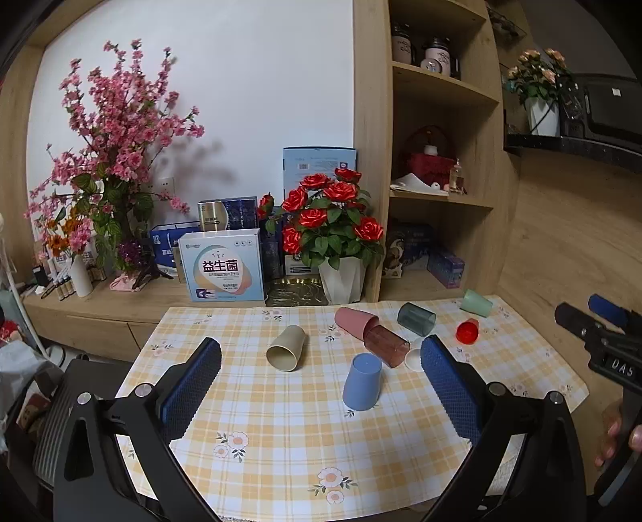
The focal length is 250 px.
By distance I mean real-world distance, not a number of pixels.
Pixel x=399, y=339 and pixel x=149, y=218 are 1125 millimetres apart.
Pixel x=416, y=269 and pixel x=471, y=271 are 277 millimetres apart.
Pixel x=483, y=134 and pixel x=143, y=297 are 1431 millimetres apart.
Pixel x=416, y=269 appears at a camera distance of 1058 millimetres.
In camera coordinates, pixel x=399, y=339 has a depth of 515 millimetres.
From where the picture was taken, pixel x=245, y=275 is about 781 millimetres away.
